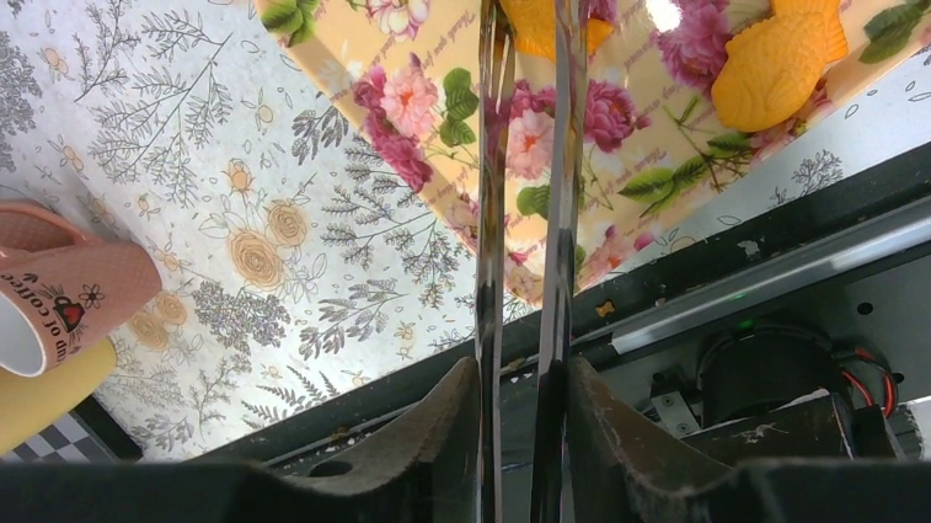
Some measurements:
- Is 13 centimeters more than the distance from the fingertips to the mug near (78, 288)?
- no
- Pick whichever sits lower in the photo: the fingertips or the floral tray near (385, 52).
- the fingertips
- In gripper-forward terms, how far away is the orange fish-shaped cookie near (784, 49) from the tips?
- ~11.1 centimeters
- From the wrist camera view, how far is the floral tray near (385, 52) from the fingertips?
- ~18.3 centimeters
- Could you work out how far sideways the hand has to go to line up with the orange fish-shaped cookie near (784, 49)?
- right 9.4 centimeters
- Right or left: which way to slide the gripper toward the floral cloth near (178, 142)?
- left
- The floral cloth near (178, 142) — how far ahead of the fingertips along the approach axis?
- ~19.6 centimeters
